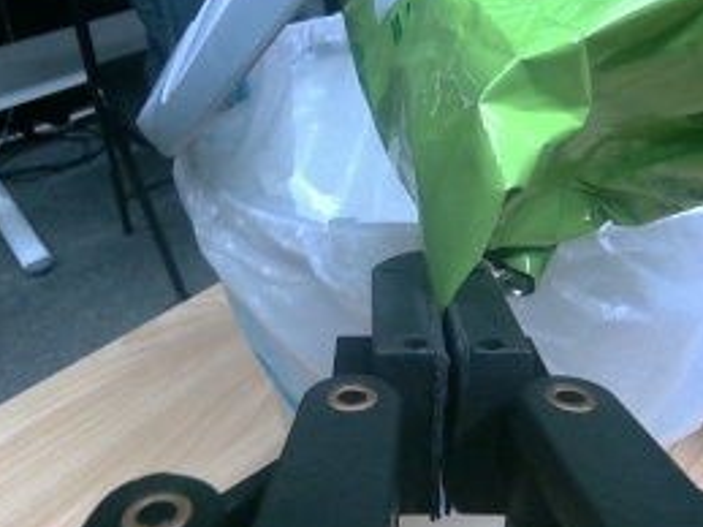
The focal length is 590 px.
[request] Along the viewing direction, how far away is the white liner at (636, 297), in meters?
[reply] 0.168 meters
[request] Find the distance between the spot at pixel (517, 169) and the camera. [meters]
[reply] 0.076 meters
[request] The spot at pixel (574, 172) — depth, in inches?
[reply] 4.1 inches
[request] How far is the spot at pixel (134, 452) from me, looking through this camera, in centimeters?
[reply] 39.3 centimeters
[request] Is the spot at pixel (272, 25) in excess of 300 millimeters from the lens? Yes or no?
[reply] no
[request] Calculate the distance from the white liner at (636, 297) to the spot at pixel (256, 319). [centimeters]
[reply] 11.9 centimeters
